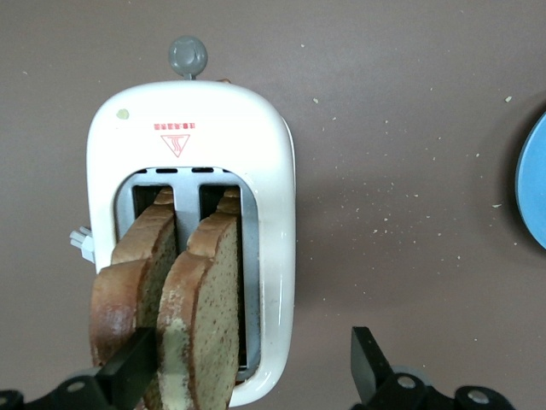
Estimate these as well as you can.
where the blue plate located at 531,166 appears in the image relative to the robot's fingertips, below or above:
above
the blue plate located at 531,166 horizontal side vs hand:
right
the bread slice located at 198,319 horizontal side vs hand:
left
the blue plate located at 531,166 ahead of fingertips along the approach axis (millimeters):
181
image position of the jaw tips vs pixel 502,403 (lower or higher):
higher
